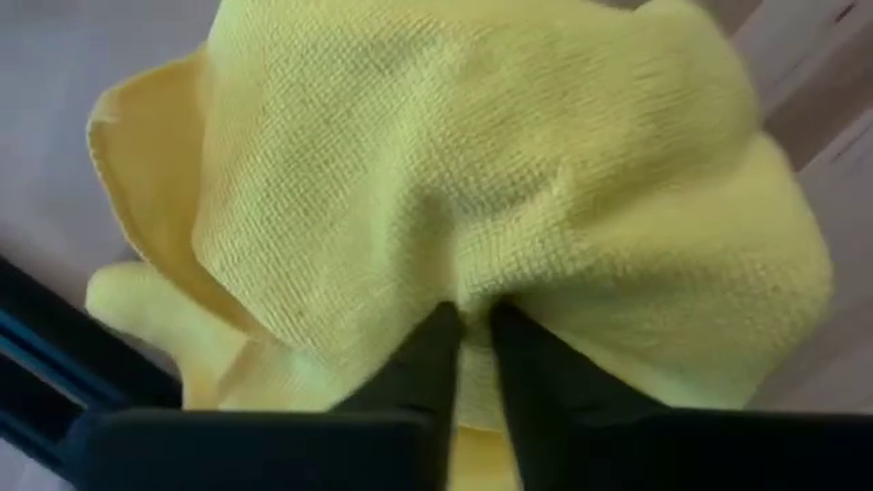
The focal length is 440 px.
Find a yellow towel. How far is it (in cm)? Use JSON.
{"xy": [396, 156], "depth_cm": 9.9}
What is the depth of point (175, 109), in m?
0.13
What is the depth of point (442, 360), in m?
0.07
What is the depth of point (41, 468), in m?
0.24
